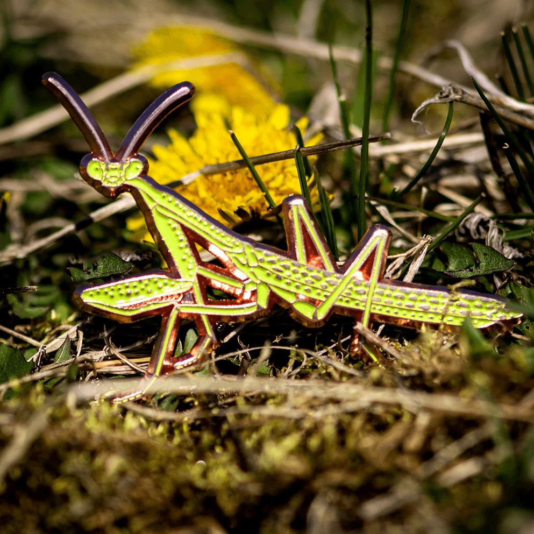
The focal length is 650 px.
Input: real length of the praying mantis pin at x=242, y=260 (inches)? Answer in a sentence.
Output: The estimated length of the praying mantis pin at x=242, y=260 is 2.3 inches.
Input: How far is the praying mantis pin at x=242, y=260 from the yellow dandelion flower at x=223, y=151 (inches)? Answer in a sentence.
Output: distance from the praying mantis pin at x=242, y=260 to the yellow dandelion flower at x=223, y=151 is roughly 0.8 inches
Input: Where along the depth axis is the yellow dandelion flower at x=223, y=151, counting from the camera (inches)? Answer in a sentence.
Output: The camera is separated from the yellow dandelion flower at x=223, y=151 by 3.8 inches.
